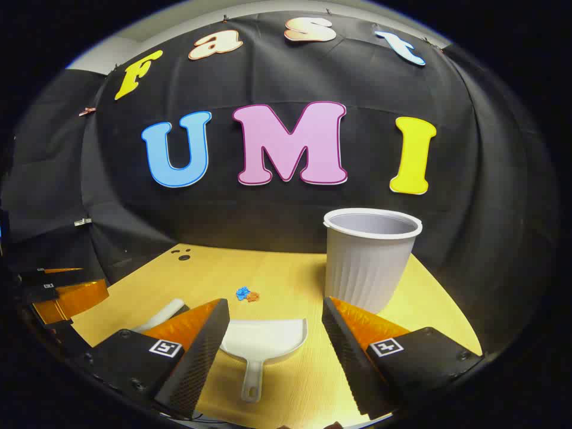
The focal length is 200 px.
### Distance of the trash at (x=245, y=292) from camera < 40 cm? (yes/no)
No

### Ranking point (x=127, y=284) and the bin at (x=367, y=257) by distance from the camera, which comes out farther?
point (x=127, y=284)

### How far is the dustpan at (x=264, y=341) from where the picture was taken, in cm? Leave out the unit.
31.4

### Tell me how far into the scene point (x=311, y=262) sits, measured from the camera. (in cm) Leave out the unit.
68.9

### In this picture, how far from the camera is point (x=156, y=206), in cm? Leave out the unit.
75.5

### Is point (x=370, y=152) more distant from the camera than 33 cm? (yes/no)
Yes

